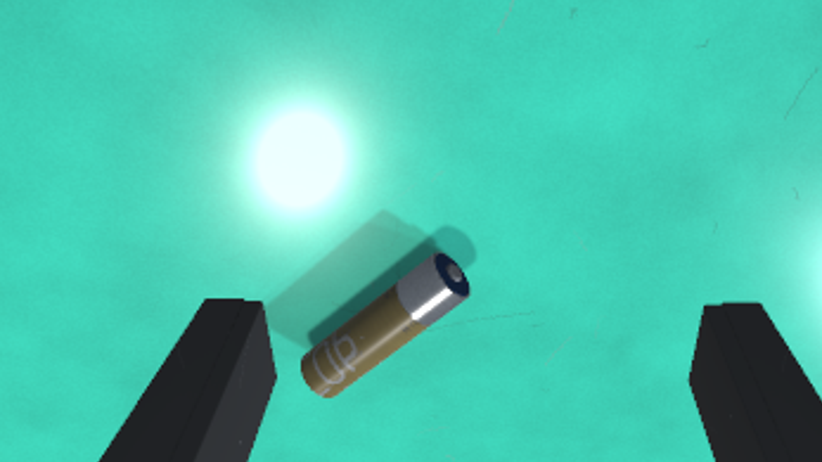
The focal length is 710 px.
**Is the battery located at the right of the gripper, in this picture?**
No.

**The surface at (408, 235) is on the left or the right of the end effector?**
left

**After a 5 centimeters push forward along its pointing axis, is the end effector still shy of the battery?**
Yes.

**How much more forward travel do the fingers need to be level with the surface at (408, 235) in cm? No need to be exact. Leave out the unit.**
8

